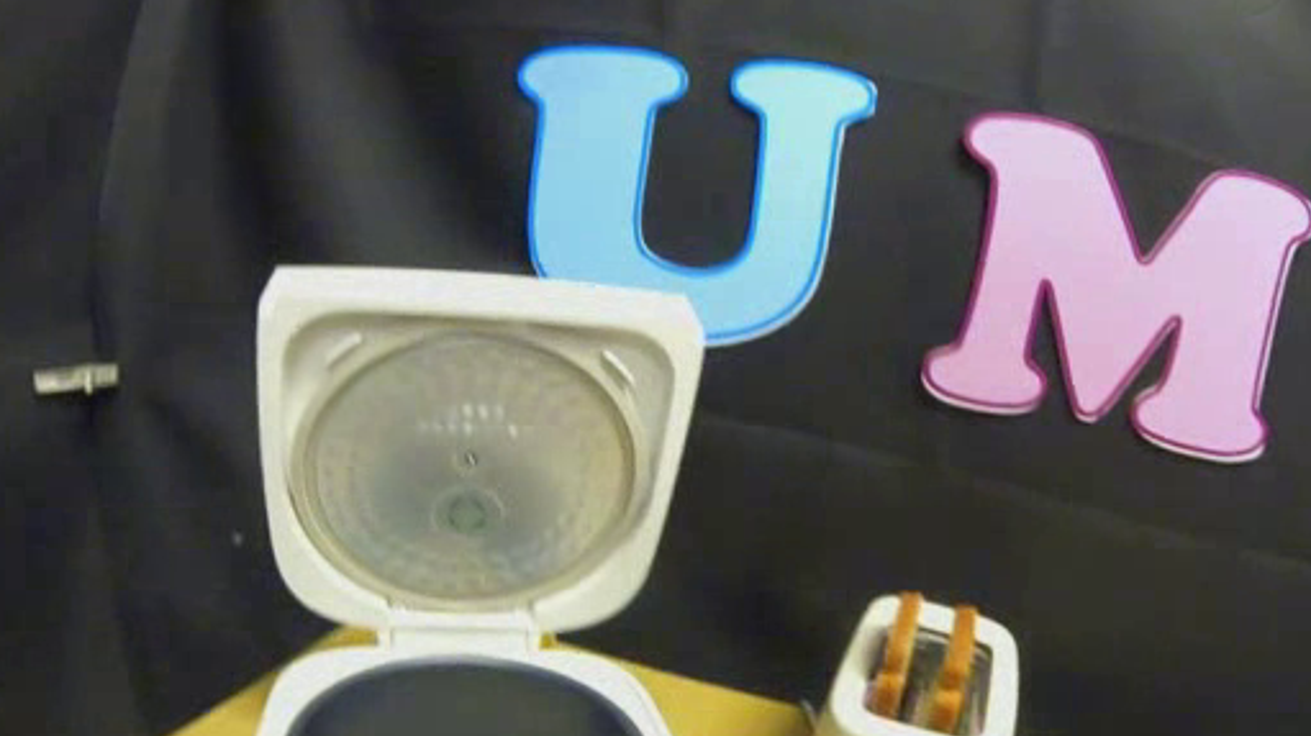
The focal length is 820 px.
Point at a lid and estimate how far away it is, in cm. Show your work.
Pixel: (470, 391)
Endpoints: (264, 445), (679, 459)
Span in the image = sqrt((679 - 264)**2 + (459 - 445)**2) = 415 px
True span ~ 23.8 cm
Distance = focal length * true span / span in the image = 820 * 23.8 / 415 = 47.0 cm
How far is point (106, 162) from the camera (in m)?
0.791
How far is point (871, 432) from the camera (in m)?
0.713
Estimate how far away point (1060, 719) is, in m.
0.709
